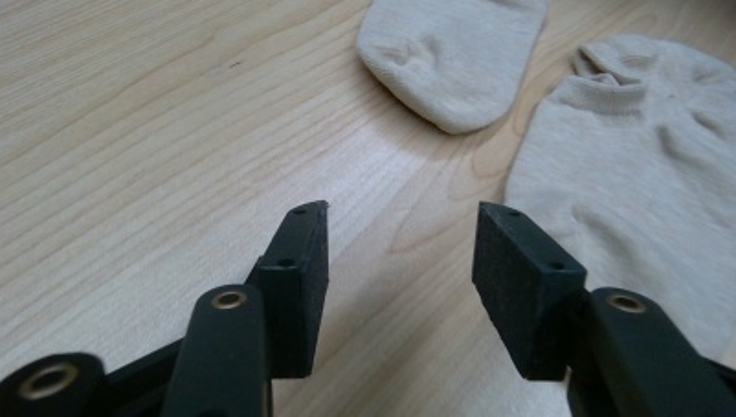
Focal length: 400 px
Question: From this vantage point, how far off is the point at (254, 291)? Measure in mm.
Answer: 70 millimeters

Question: The point at (8, 180) or the point at (617, 116), which one's closer?
Answer: the point at (8, 180)

Question: Which one's further back, the point at (546, 311) or the point at (522, 140)?
Answer: the point at (522, 140)

